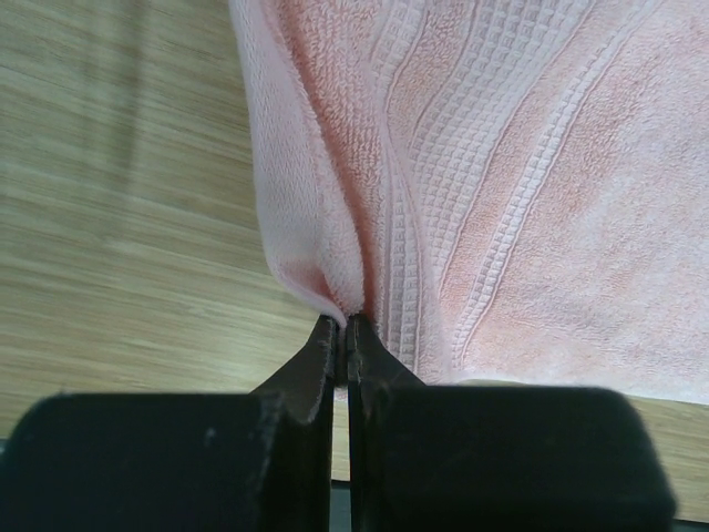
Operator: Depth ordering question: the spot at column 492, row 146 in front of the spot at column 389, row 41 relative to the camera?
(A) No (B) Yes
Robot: (A)
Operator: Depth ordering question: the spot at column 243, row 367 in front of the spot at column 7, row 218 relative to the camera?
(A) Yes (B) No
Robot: (B)
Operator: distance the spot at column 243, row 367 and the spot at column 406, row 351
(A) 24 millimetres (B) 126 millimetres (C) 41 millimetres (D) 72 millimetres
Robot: (D)
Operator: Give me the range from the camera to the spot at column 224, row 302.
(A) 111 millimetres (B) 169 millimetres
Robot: (B)
